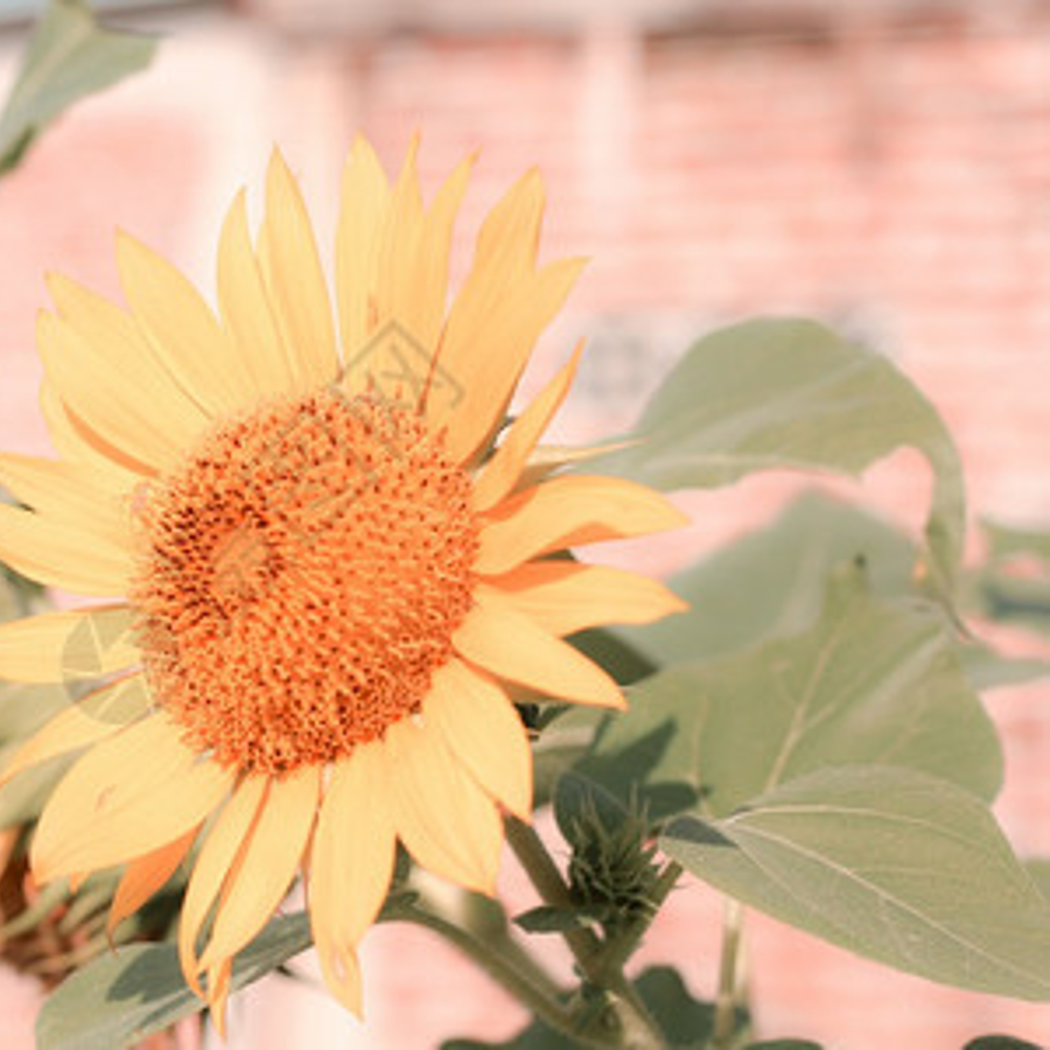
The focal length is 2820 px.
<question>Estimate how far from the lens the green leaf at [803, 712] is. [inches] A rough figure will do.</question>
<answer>29</answer>
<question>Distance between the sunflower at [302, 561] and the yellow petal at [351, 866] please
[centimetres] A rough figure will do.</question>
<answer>8</answer>
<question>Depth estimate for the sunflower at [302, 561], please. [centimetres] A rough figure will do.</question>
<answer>62</answer>
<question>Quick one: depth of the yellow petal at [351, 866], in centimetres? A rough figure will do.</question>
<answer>57</answer>
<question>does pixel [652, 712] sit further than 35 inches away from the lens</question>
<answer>No.</answer>
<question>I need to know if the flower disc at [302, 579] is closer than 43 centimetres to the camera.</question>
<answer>No.</answer>
